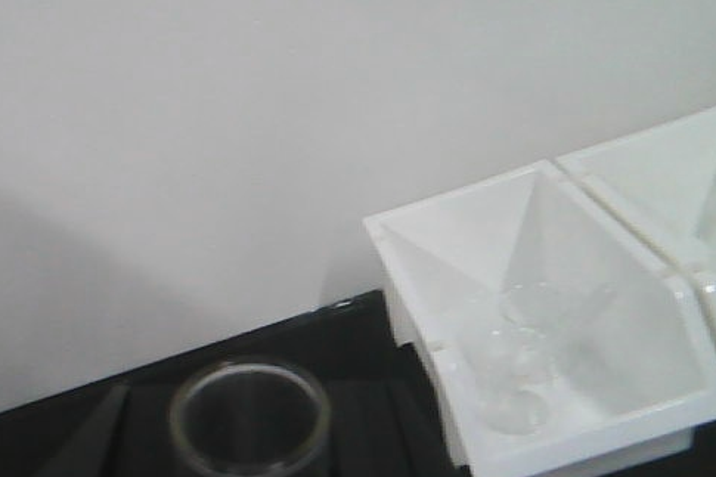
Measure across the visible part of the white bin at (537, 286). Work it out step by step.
Actual size ≈ 23.9 cm
Edge pixels: (502, 176), (598, 474)
Size in the image = √((598 − 502)² + (474 − 176)²) = 313 px
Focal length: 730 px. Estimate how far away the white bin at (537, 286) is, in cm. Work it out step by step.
Depth = focal length × actual size / size in the image = 730 × 23.9 / 313 = 55.7 cm
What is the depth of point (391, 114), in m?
0.61
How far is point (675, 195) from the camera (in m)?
0.60
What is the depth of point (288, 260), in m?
0.68
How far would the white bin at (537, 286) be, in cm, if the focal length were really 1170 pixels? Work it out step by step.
Depth = focal length × actual size / size in the image = 1170 × 23.9 / 313 = 89.3 cm
